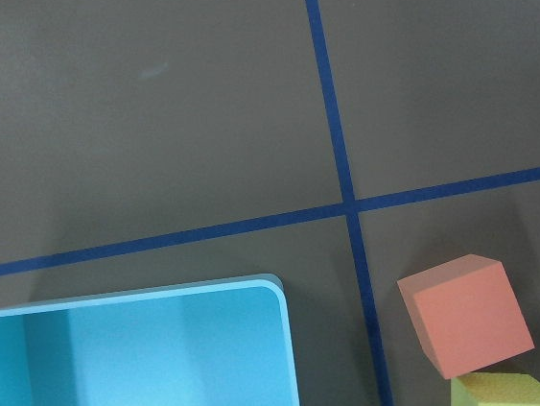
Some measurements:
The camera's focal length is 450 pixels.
pixel (177, 342) to pixel (262, 195) straight line (mm): 140
viewer distance to pixel (400, 146) (mm): 361
the teal box @ (123, 356) depth value (mm): 376
camera range to pixel (384, 219) (mm): 361
pixel (425, 378) distance from viewpoint (mm): 358
3D dist pixel (400, 146) to the teal box @ (123, 356) (mm): 288
